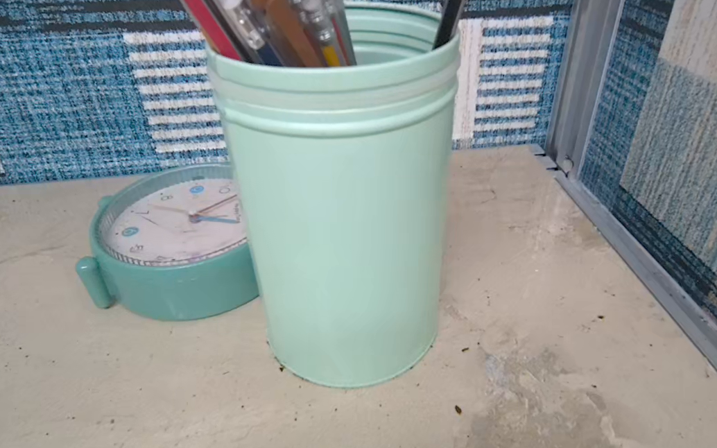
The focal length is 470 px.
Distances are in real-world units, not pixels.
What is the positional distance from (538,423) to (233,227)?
0.216 meters

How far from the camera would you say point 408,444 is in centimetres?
22.3

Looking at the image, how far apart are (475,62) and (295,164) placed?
1.119ft

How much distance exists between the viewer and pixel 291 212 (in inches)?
7.79

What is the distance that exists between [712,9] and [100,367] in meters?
0.433

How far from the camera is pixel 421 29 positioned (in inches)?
9.16

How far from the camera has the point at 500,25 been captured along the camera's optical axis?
1.488ft

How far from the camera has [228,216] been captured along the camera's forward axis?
1.075 feet

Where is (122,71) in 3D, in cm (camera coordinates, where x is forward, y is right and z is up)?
(45.1, -21.3, 12.7)

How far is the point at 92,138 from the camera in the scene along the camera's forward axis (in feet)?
1.560

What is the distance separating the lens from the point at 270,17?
167 mm

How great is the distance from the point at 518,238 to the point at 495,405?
5.98 inches

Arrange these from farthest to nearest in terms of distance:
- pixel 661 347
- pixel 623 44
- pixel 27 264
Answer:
pixel 623 44, pixel 27 264, pixel 661 347

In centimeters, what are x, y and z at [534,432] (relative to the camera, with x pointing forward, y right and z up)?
(22.5, 8.9, -9.8)

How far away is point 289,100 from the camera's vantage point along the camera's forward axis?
0.560 ft

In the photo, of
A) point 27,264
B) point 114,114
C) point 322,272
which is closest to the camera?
point 322,272

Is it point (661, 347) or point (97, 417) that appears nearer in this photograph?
point (97, 417)

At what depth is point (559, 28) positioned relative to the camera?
1.504 ft

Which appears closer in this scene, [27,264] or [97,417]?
[97,417]

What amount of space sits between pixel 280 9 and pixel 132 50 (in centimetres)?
33.6

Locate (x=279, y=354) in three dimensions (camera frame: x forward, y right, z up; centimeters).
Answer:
(26.2, -4.4, -6.9)

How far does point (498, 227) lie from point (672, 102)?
0.502 ft

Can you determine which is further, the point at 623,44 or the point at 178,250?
the point at 623,44
